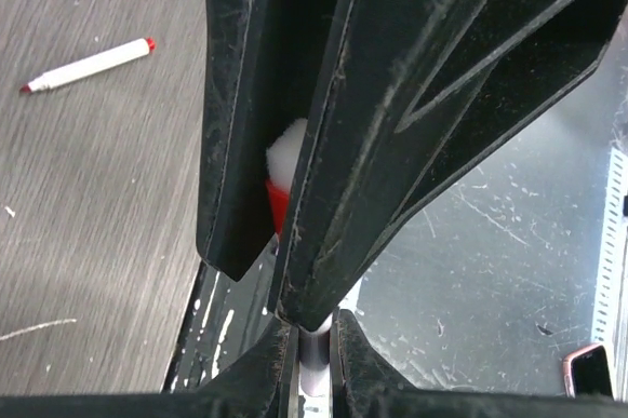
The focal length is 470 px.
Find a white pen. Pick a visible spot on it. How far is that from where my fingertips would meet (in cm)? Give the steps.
Where the fingertips would meet: pixel (308, 318), depth ≈ 14.9 cm
White pen: pixel (120, 54), depth ≈ 29.6 cm
Forward = object depth - fingertip depth = 29.6 - 14.9 = 14.7 cm
Right of the fingertips ≈ -12.3 cm
Down from the fingertips ≈ -15.0 cm
Straight-line distance = sqrt(forward^2 + right^2 + down^2) = sqrt(14.7^2 + (-12.3)^2 + (-15.0)^2) = 24.3 cm
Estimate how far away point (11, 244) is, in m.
0.266
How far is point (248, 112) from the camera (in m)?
0.075
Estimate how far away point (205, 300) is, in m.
0.320
